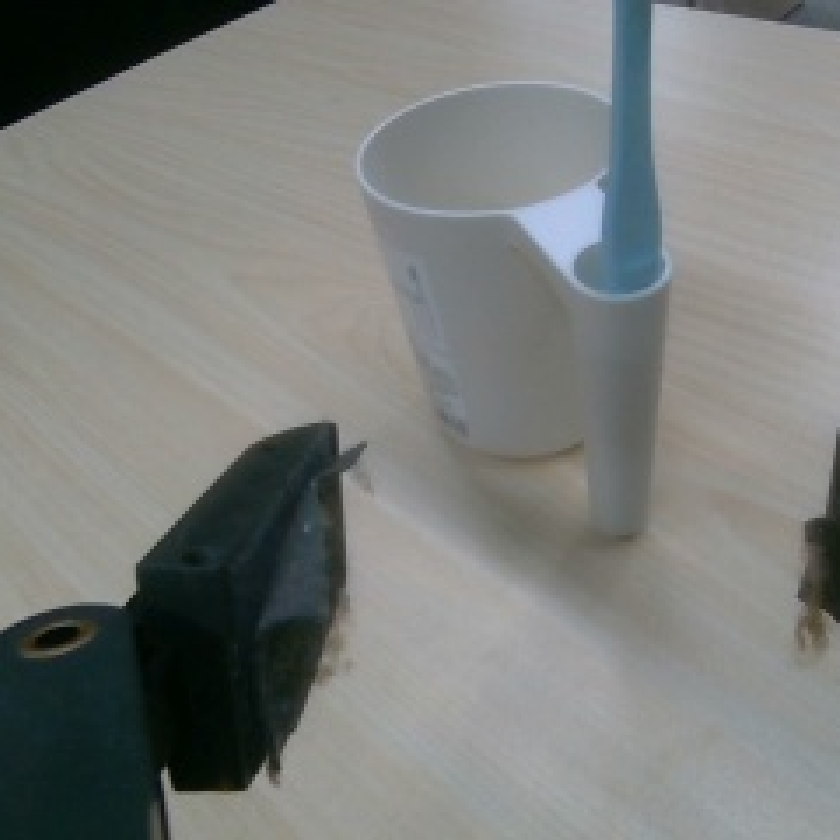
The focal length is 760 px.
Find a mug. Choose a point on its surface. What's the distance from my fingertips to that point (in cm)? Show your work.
Where the fingertips would meet: pixel (573, 463), depth ~ 11.2 cm
Mug: pixel (481, 166), depth ~ 24.1 cm
Forward = object depth - fingertip depth = 24.1 - 11.2 = 12.9 cm
Right of the fingertips ~ -1.9 cm
Down from the fingertips ~ -8.7 cm
Total distance = sqrt(forward**2 + right**2 + down**2) = sqrt(12.9**2 + (-1.9)**2 + (-8.7)**2) = 15.7 cm
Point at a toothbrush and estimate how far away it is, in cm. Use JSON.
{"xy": [631, 204], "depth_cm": 15.0}
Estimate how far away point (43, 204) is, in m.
0.41
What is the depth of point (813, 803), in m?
0.18
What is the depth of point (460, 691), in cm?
20.5
